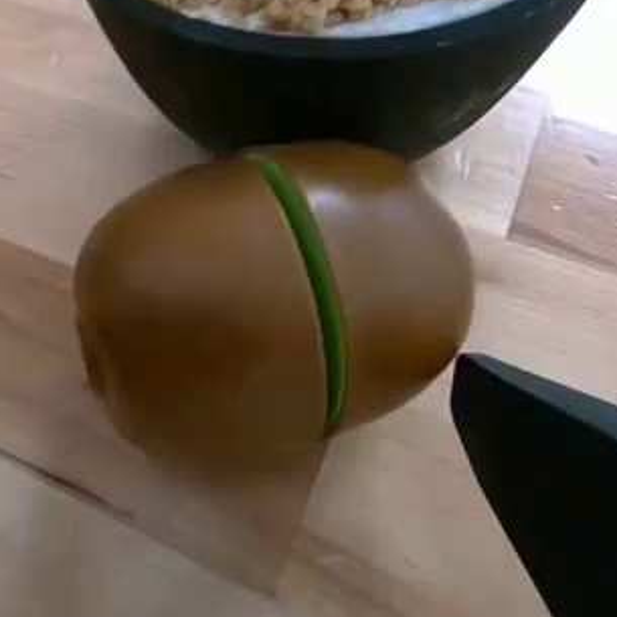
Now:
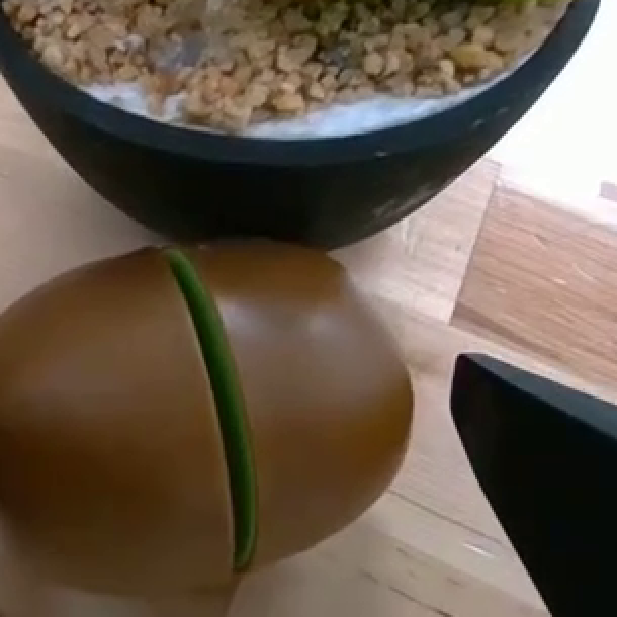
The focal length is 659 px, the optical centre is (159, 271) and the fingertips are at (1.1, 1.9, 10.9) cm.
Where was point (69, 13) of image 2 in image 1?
out of view
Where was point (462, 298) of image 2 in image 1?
[517, 215]
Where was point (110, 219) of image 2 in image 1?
[180, 160]
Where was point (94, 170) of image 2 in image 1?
[177, 92]
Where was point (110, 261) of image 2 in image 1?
[197, 167]
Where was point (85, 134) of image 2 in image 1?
[176, 46]
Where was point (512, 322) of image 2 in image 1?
[568, 235]
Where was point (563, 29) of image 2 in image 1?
out of view
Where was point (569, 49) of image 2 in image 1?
out of view
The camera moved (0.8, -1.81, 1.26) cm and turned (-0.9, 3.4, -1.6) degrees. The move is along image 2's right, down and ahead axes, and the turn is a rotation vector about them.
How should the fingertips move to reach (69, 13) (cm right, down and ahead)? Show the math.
In image 1: out of view, so can't triangulate
Estimated depth ~ 9.7 cm
Right of the camera = (x - centre x) * depth / focal length = (69 - 159) * 9.7 / 659 = -1.3 cm
Down from the camera = (y - centre y) * depth / focal length = (13 - 271) * 9.7 / 659 = -3.8 cm
Offset = (right, down, depth) - fingertips = (-1.3, -3.8, 9.7) - (1.1, 1.9, 10.9) = (-2.4, -5.7, -1.2) cm
Between the fingers? no
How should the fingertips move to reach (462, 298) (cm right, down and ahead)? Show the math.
In image 1: (517, 215)
Lens distortion: small
Corrected for the turn = (517, 215) rotated by (0.9, -3.4, 1.6) degrees = (470, 216)
Disparity in y = 216 - 298 = -82 px
Pixels from centre = 216 - 271 = -55 px
Depth = (focal length * move down - pixels from centre * move ahead) / disparity = (659 * (-1.81) - (-55) * 1.26) / (-82) = (-1192.79 - (-69.3)) / (-82) = -1123.49 / (-82) = 13.7 cm
Right of the camera = (x - centre x) * depth / focal length = (462 - 159) * 13.7 / 659 = 6.3 cm
Down from the camera = (y - centre y) * depth / focal length = (298 - 271) * 13.7 / 659 = 0.6 cm
Offset = (right, down, depth) - fingertips = (6.3, 0.6, 13.7) - (1.1, 1.9, 10.9) = (5.2, -1.3, 2.8) cm
Between the fingers? no
